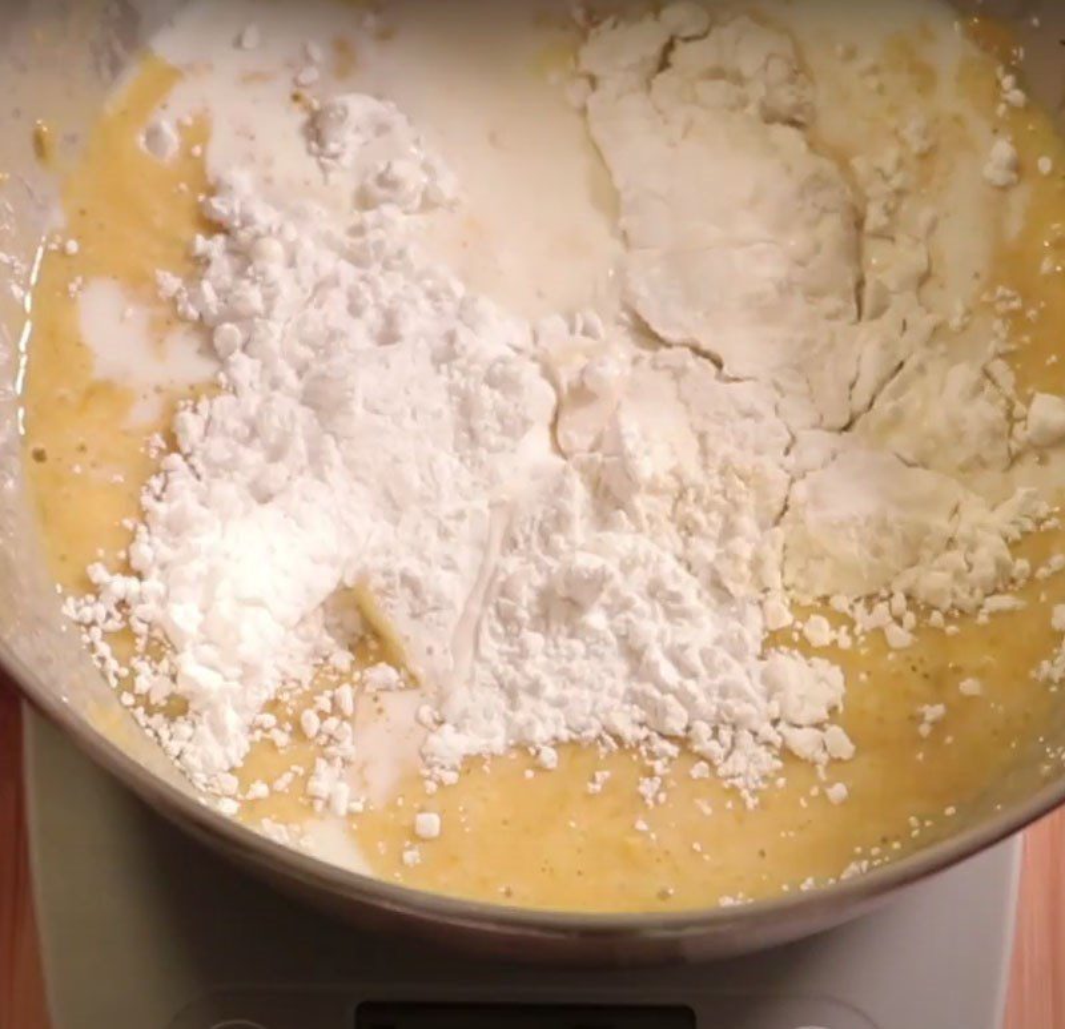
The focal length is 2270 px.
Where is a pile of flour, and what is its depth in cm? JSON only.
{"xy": [569, 443], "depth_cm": 45.7}
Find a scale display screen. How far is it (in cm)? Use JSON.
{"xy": [518, 1017], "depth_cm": 41.7}
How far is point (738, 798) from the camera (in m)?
0.428
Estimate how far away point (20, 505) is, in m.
0.456
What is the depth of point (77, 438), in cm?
46.4
